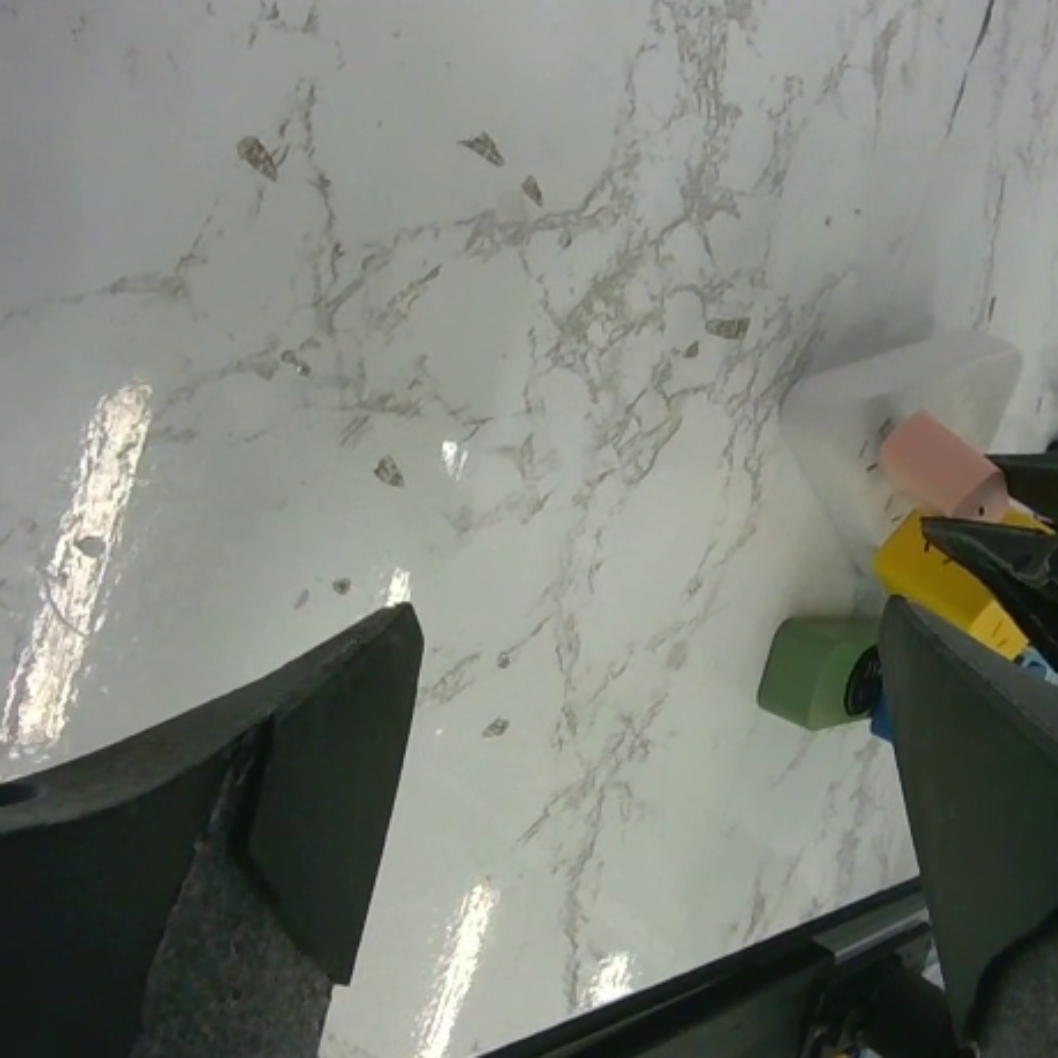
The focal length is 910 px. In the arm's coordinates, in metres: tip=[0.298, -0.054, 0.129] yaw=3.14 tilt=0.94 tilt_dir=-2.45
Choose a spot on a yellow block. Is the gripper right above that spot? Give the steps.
Yellow block: pixel (911, 568)
Where the gripper would land: (300, 474)
Error right in the image ≈ 0.239 m
Error up in the image ≈ -0.086 m
Image right, in the arm's axes = (cos(yaw), sin(yaw)) = (cos(3.14), sin(3.14)) = (-1.000, 0.002)
Image up, in the arm's axes = (-sin(yaw), cos(yaw)) = (-0.002, -1.000)
Move = error right × image right + error up × image up = 0.239 × (-1.000, 0.002) + (-0.086) × (-0.002, -1.000) = (-0.239, 0.086) m
New position = tip + move = (0.298, -0.054) + (-0.239, 0.086) = (0.059, 0.032) m
Length of the move = √((-0.239)² + 0.086²) = 0.254 m
Lined up (within 0.02 m)? 0.254 ≥ 0.02, so no
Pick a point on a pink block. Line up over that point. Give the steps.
Pink block: pixel (932, 464)
Where the gripper would land: (300, 474)
Error right in the image ≈ 0.224 m
Error up in the image ≈ -0.034 m
Image right, in the arm's axes = (cos(yaw), sin(yaw)) = (cos(3.14), sin(3.14)) = (-1.000, 0.002)
Image up, in the arm's axes = (-sin(yaw), cos(yaw)) = (-0.002, -1.000)
Move = error right × image right + error up × image up = 0.224 × (-1.000, 0.002) + (-0.034) × (-0.002, -1.000) = (-0.224, 0.034) m
New position = tip + move = (0.298, -0.054) + (-0.224, 0.034) = (0.074, -0.020) m
Length of the move = √((-0.224)² + 0.034²) = 0.227 m
Lined up before moving (within 0.02 m)? 0.227 ≥ 0.02, so no
